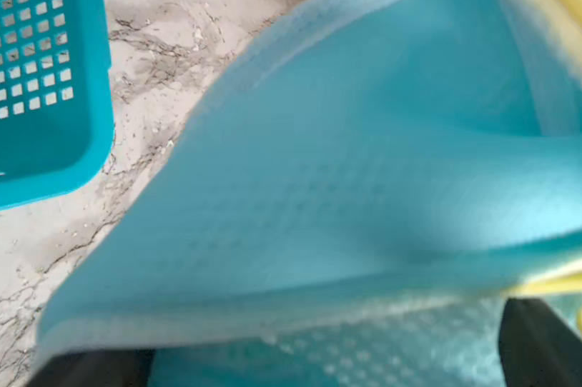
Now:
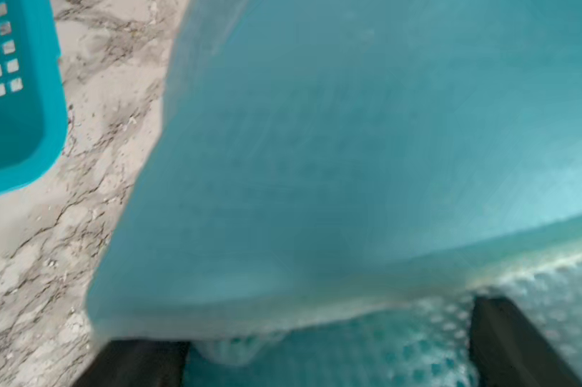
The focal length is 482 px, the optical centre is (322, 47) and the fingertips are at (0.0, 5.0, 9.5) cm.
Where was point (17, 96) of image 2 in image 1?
[67, 104]
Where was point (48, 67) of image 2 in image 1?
[100, 80]
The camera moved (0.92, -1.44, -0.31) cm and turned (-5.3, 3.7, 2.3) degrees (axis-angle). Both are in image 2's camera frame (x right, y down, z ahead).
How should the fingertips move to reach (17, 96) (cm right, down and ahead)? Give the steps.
Same point in image 1: (67, 104)
Lens distortion: small
Corrected for the turn = (67, 104) rotated by (5.3, -3.7, -2.3) degrees = (30, 72)
Parallax in y = 72 - 96 = -24 px
Pixels from centre = 72 - 47 = 25 px
Depth = (focal length · move down - pixels from centre · move ahead) / parallax = (482 · (-1.44) - 25 · (-0.31)) / (-24) = (-694.08 - (-7.75)) / (-24) = -686.33 / (-24) = 28.6 cm
Right of the camera ≈ -18.2 cm
Down from the camera ≈ 2.7 cm
From the fingertips = (right, down, depth) - fingertips = (-18.2, 2.7, 28.6) - (0.0, 5.0, 9.5) = (-18.2, -2.3, 19.1) cm
Would closing now pinch that exact spot? no
